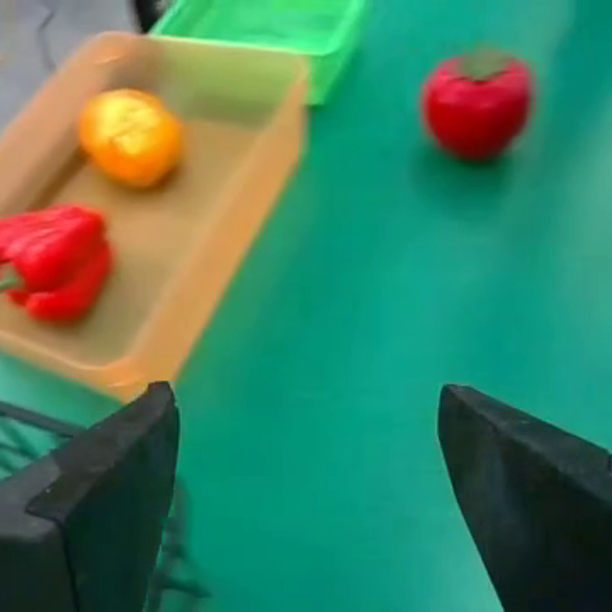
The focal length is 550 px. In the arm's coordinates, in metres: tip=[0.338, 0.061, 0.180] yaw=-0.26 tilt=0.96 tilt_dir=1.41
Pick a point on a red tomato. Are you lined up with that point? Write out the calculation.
Red tomato: pixel (476, 102)
Going straight down, the gripper lands at: (342, 571)
Gap right in the image: about 0.106 m
Gap up in the image: about 0.249 m
Image right, in the arm's axes = (cos(yaw), sin(yaw)) = (cos(-0.26), sin(-0.26)) = (0.966, -0.257)
Image up, in the arm's axes = (-sin(yaw), cos(yaw)) = (0.257, 0.966)
Move = gap right * image right + gap up * image up = 0.106 * (0.966, -0.257) + 0.249 * (0.257, 0.966) = (0.166, 0.213) m
Goal = tip + move = (0.338, 0.061) + (0.166, 0.213) = (0.504, 0.274) m
Distance to move = sqrt(0.166^2 + 0.213^2) = 0.270 m
Lined up (within 0.02 m)? 0.270 >= 0.02, so no
